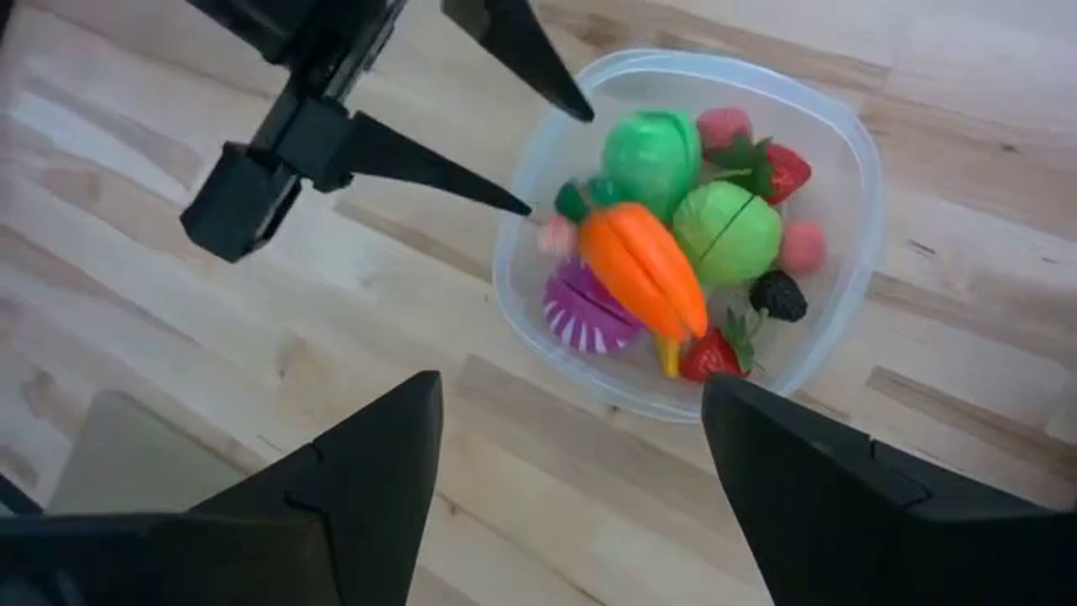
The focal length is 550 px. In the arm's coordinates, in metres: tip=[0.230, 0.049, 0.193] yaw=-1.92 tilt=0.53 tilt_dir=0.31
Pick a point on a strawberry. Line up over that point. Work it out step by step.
Strawberry: at (724, 352)
Spot straight below the gripper: (676, 358)
Offset right in the image ≈ 0.023 m
Offset up in the image ≈ 0.003 m
Image right, in the arm's axes = (cos(yaw), sin(yaw)) = (cos(-1.92), sin(-1.92)) = (-0.342, -0.940)
Image up, in the arm's axes = (-sin(yaw), cos(yaw)) = (0.940, -0.342)
Move = offset right * image right + offset up * image up = 0.023 * (-0.342, -0.940) + 0.003 * (0.940, -0.342) = (-0.005, -0.023) m
Target = tip + move = (0.230, 0.049) + (-0.005, -0.023) = (0.225, 0.026) m
Length of the move = sqrt((-0.005)^2 + (-0.023)^2) = 0.024 m
Lined up to begin with (within 0.02 m)? 0.024 >= 0.02, so no
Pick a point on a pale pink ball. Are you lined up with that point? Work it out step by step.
Pale pink ball: at (801, 255)
Spot straight below the gripper: (676, 358)
Offset right in the image ≈ 0.061 m
Offset up in the image ≈ 0.053 m
Image right, in the arm's axes = (cos(yaw), sin(yaw)) = (cos(-1.92), sin(-1.92)) = (-0.342, -0.940)
Image up, in the arm's axes = (-sin(yaw), cos(yaw)) = (0.940, -0.342)
Move = offset right * image right + offset up * image up = 0.061 * (-0.342, -0.940) + 0.053 * (0.940, -0.342) = (0.029, -0.075) m
Target = tip + move = (0.230, 0.049) + (0.029, -0.075) = (0.259, -0.026) m
Length of the move = sqrt(0.029^2 + (-0.075)^2) = 0.080 m
Lined up (within 0.02 m)? 0.080 >= 0.02, so no
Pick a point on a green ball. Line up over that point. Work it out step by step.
Green ball: at (652, 154)
Spot straight below the gripper: (676, 358)
Offset right in the image ≈ -0.008 m
Offset up in the image ≈ 0.098 m
Image right, in the arm's axes = (cos(yaw), sin(yaw)) = (cos(-1.92), sin(-1.92)) = (-0.342, -0.940)
Image up, in the arm's axes = (-sin(yaw), cos(yaw)) = (0.940, -0.342)
Move = offset right * image right + offset up * image up = -0.008 * (-0.342, -0.940) + 0.098 * (0.940, -0.342) = (0.095, -0.026) m
Target = tip + move = (0.230, 0.049) + (0.095, -0.026) = (0.325, 0.023) m
Length of the move = sqrt(0.095^2 + (-0.026)^2) = 0.098 m
Lined up to begin with (within 0.02 m)? 0.098 >= 0.02, so no
